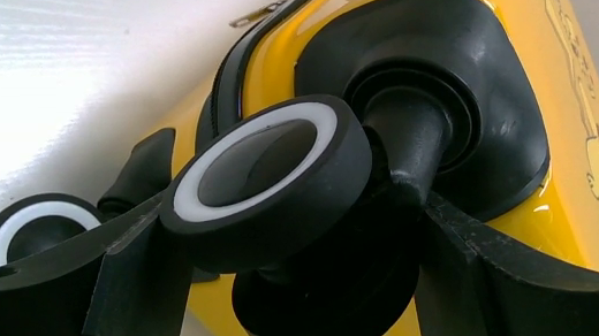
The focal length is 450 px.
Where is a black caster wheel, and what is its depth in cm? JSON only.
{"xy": [280, 178], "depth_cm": 9.8}
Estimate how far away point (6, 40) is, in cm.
23.8
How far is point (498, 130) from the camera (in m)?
0.137
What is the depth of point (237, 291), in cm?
12.1
